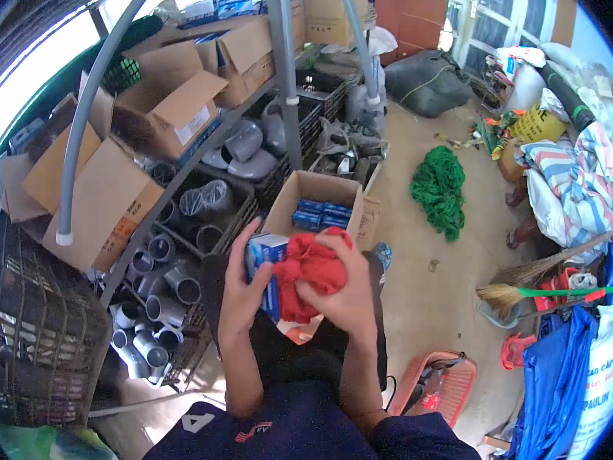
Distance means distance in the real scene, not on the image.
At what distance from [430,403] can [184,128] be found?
54.07 inches

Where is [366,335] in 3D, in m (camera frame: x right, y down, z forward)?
(0.077, 0.134, 0.273)

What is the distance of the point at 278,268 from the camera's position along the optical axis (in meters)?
0.267

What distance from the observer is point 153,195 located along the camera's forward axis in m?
0.408

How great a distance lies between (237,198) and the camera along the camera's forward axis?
0.957m

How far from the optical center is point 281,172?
3.366 feet

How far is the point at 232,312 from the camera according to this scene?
0.287 metres

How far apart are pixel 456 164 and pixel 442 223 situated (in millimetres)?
458

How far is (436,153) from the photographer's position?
1323mm

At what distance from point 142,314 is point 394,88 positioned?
216.9cm

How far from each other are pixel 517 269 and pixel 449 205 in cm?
66.1

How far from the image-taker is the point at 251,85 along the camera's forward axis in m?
0.530

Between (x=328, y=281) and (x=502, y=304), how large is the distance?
1378mm

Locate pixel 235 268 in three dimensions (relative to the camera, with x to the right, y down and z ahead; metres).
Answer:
(-0.092, 0.050, 0.295)

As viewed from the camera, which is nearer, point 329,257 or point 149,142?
point 329,257

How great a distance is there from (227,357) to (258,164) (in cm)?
85.6

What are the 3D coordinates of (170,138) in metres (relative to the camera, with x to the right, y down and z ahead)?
(-0.267, -0.183, 0.385)

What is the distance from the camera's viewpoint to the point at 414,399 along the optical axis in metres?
0.841

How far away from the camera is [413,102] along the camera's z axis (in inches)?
61.07
